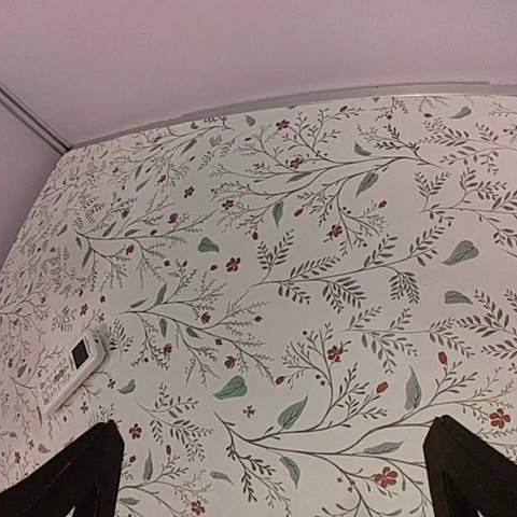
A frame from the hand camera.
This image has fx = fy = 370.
Prompt: The remote control: how far in front of the fingers, along the direction the hand points? In millimeters, please. No need to be exact. Say it as you would aloud.
Response: two hundred thirty-five millimetres

Prompt: does the gripper's pointing line pass within 40 millimetres of the floral cloth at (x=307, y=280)
Yes or no?
Response: no

Prompt: can u tell if the remote control is left or right of gripper
Response: left

Prompt: After going 92 millimetres forward, am I still short of the floral cloth? Yes or no?
Response: yes

